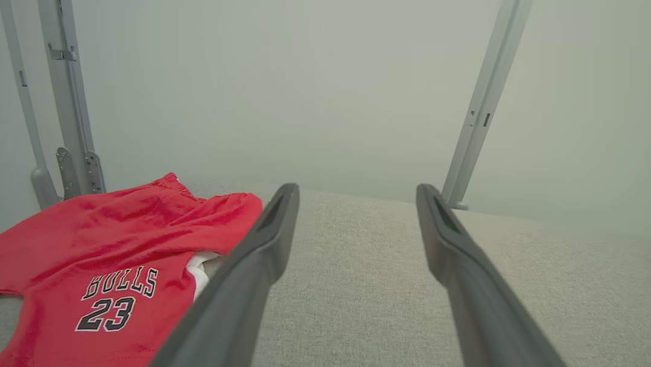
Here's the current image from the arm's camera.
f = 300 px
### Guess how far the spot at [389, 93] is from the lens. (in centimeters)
72.0 cm

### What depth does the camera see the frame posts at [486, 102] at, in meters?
0.717 m

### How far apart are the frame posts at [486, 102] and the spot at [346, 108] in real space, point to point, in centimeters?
35.8 cm

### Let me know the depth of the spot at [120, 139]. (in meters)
0.814 m

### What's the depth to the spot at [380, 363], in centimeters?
24.5 cm

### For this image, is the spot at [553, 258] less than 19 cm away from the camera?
no

